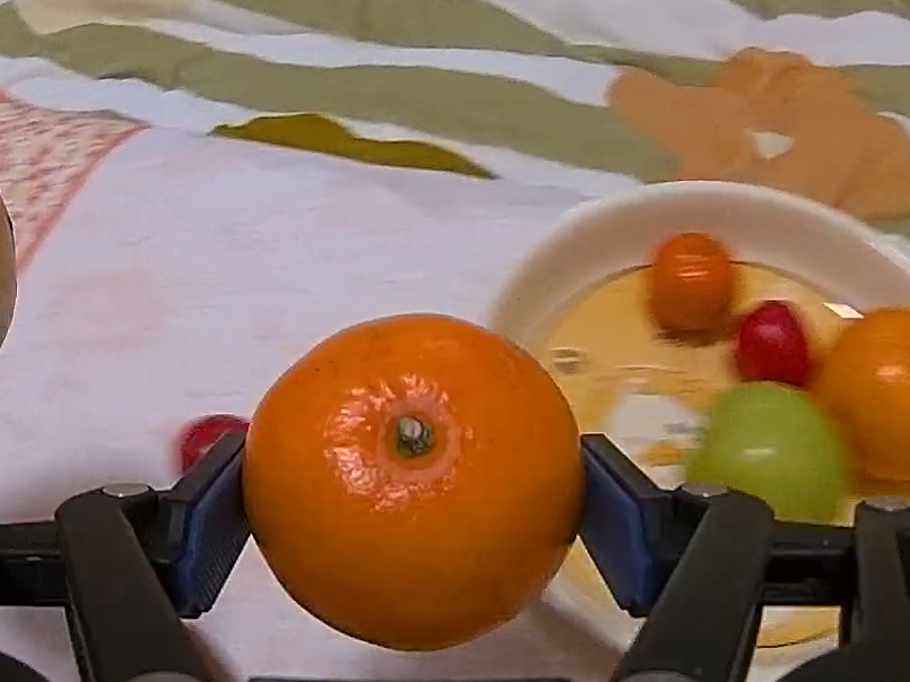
Against the apple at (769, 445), is the orange at (410, 460) positioned right or left in this shot?

left

I'm curious, is the orange at (410, 460) narrower than 2.1 cm? Write 1 for yes and 0 for no.

0

In the photo, is the orange at (410, 460) further right or further left than the bowl at (806, 241)?

left

